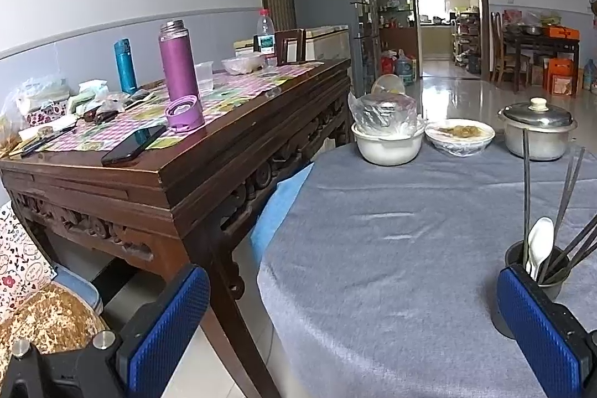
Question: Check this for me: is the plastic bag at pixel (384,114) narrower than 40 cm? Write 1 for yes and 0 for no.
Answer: 1

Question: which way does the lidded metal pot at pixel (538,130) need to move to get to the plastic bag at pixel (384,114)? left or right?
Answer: left

